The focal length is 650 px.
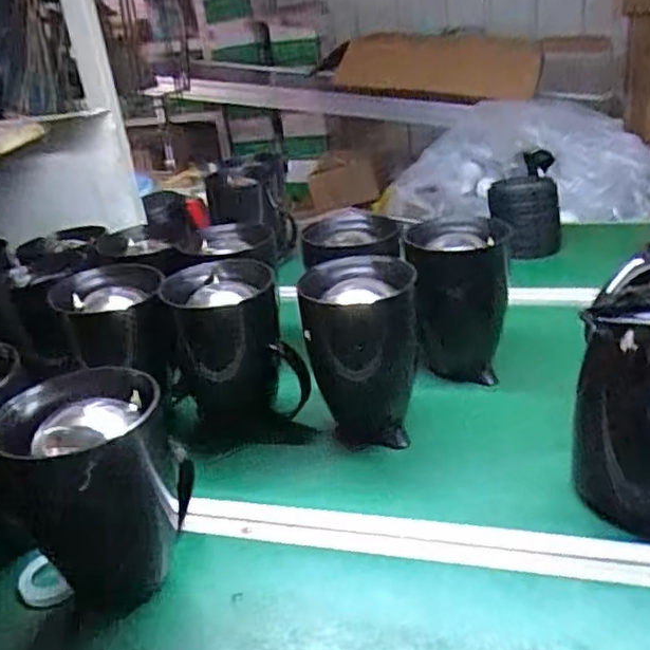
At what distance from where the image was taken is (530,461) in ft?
2.277

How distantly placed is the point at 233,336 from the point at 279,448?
14.4cm

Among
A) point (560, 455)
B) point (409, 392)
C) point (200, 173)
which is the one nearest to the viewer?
point (560, 455)

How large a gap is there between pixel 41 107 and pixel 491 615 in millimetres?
1351

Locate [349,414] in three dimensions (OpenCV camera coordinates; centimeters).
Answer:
(3.1, 11.6, 84.0)

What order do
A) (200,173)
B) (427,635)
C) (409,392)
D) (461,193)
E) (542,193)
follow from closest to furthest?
(427,635) → (409,392) → (542,193) → (200,173) → (461,193)

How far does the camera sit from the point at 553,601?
539 millimetres

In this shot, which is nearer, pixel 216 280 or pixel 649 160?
pixel 216 280

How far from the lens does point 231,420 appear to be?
0.811 meters

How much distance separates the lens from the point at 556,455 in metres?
0.698

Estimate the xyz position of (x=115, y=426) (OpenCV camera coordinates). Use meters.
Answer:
(-0.173, 0.084, 0.539)

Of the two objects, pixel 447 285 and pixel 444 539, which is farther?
pixel 447 285

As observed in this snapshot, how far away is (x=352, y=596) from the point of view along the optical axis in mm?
564

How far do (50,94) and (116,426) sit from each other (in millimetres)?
1017

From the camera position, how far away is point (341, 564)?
597mm

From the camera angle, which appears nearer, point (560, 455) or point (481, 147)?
point (560, 455)

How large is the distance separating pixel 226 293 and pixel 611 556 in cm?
46.9

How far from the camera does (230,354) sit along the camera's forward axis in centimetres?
75.7

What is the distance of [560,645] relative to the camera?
19.82 inches

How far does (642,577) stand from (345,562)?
0.830 feet

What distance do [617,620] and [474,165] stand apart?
177.1cm

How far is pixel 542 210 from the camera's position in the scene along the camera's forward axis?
122.9cm

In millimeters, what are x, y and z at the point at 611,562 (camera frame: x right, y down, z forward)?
(247, 205, 561)
